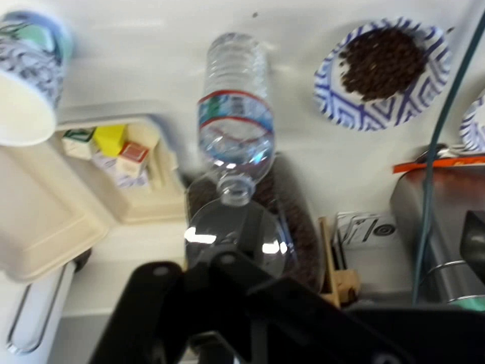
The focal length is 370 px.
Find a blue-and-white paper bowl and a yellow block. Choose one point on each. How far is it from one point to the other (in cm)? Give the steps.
Blue-and-white paper bowl: at (373, 115), depth ≈ 45.7 cm
Yellow block: at (108, 134), depth ≈ 44.3 cm
Offset in the image plane ≈ 32.0 cm
Depth offset = 45.7 − 44.3 = 1.4 cm
Straight-line distance = √(offset in the image plane² + depth offset²) = √(32.0² + 1.4²) = 32.0 cm
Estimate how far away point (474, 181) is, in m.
0.57
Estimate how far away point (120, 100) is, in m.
0.43
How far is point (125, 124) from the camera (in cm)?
45.0
